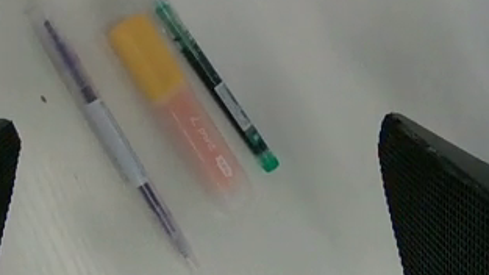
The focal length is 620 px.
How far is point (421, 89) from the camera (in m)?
0.425
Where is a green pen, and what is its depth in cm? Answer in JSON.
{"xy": [183, 39], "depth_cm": 33.4}
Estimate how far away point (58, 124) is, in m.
0.298
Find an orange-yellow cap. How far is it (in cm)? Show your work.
Location: (138, 44)
Edge pixels: (124, 21), (170, 95)
Apparent size = √((170 − 124)² + (95 − 21)²) = 87 px
Physical size ≈ 4.4 cm
Depth = focal length × physical size ÷ apparent size = 620 × 4.4 ÷ 87 = 31.4 cm
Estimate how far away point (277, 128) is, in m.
0.361
